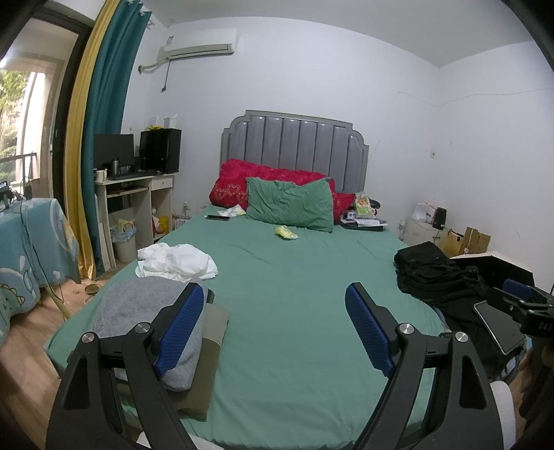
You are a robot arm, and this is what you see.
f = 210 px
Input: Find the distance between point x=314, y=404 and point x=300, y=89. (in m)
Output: 2.30 m
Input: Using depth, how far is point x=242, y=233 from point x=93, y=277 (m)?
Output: 1.23 m
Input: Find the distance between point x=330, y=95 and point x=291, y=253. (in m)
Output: 1.75 m
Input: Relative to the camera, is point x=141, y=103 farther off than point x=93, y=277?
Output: yep
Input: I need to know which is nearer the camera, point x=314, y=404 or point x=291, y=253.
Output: point x=314, y=404
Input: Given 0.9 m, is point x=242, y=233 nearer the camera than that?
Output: nope
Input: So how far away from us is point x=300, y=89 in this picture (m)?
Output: 1.82 m
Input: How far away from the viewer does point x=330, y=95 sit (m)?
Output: 1.83 m
